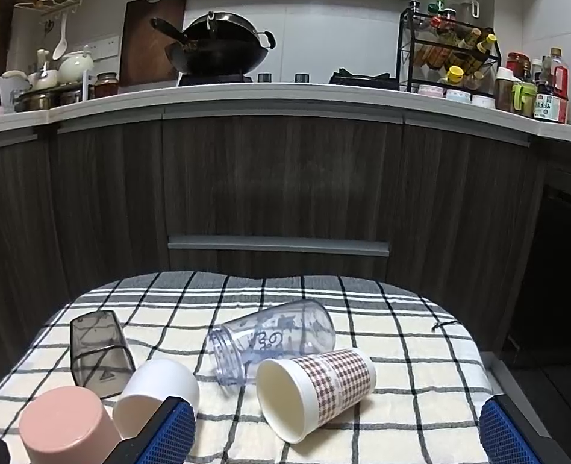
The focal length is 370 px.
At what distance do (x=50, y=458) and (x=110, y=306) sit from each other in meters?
0.394

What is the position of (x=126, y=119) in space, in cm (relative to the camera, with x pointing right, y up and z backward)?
(-41.9, 30.6, -88.4)

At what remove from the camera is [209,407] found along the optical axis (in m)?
0.320

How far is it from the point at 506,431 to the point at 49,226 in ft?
3.836

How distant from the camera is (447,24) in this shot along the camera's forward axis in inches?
40.99

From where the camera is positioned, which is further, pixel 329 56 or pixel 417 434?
pixel 329 56

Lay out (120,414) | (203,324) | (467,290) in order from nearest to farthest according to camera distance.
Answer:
(120,414), (203,324), (467,290)

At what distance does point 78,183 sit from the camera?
942 mm

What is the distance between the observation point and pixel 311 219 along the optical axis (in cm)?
93.4

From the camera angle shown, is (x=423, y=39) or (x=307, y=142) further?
(x=423, y=39)

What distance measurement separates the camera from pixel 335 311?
1.639 feet

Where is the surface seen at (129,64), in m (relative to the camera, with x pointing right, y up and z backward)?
(-0.669, 0.723, -1.357)

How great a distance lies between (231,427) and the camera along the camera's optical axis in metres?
0.294

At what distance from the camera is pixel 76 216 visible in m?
0.972

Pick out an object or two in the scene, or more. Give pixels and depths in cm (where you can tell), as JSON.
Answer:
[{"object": "clear bottle", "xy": [271, 341]}, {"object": "cluttered counter", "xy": [271, 91], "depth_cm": 82.3}, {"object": "smoky square cup", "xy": [100, 353]}, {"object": "white cup", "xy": [160, 389]}, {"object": "checked paper cup", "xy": [314, 389], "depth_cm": 26.6}]

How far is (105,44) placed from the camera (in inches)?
52.47

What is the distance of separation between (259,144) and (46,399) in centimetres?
78.0

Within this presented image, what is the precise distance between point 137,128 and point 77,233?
364 mm
